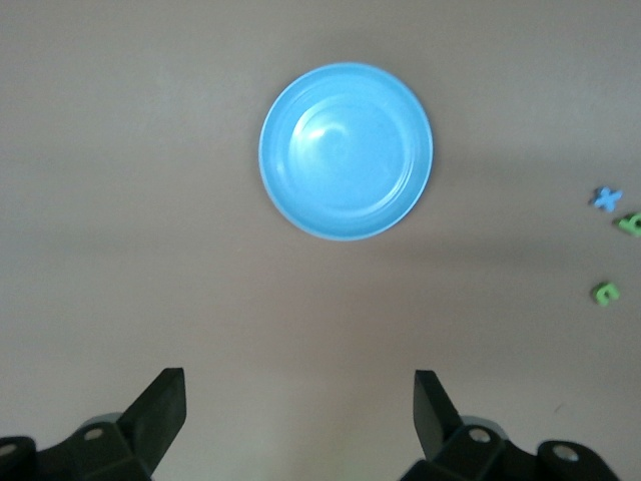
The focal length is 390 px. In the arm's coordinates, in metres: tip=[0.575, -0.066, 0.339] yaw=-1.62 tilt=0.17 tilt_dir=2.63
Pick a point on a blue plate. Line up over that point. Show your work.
Blue plate: at (346, 147)
Spot straight below the gripper: (335, 232)
Error right in the picture ≈ 0.013 m
Error up in the picture ≈ 0.101 m
Picture right, in the arm's axes = (cos(yaw), sin(yaw)) = (cos(-1.62), sin(-1.62)) = (-0.049, -0.999)
Picture up, in the arm's axes = (-sin(yaw), cos(yaw)) = (0.999, -0.049)
Move = error right × picture right + error up × picture up = 0.013 × (-0.049, -0.999) + 0.101 × (0.999, -0.049) = (0.100, -0.018) m
Goal = tip + move = (0.575, -0.066) + (0.100, -0.018) = (0.675, -0.084) m
Length of the move = √(0.100² + (-0.018)²) = 0.102 m
Lined up to begin with (within 0.02 m)? 0.102 ≥ 0.02, so no
